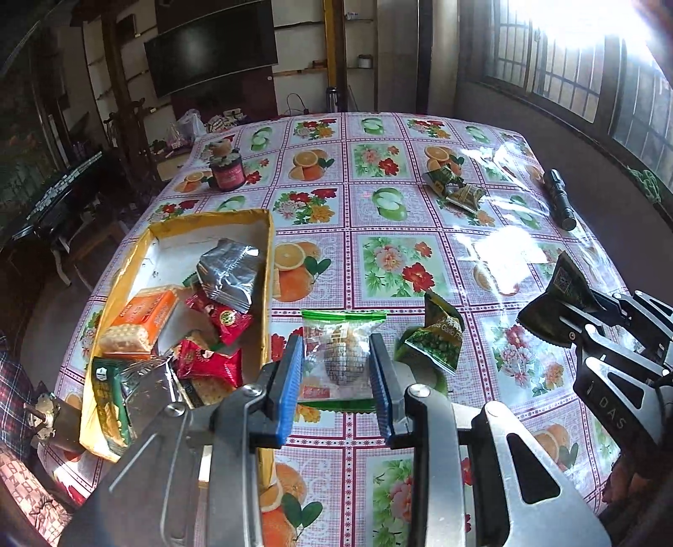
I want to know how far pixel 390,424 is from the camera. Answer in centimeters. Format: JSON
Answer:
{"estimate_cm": 6.8}
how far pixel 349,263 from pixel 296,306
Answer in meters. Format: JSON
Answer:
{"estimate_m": 0.077}
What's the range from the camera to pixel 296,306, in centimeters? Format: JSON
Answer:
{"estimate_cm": 25.2}
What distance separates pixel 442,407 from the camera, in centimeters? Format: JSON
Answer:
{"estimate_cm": 6.8}
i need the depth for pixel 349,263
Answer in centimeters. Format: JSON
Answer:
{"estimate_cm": 28.4}
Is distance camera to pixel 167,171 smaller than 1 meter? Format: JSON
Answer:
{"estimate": false}
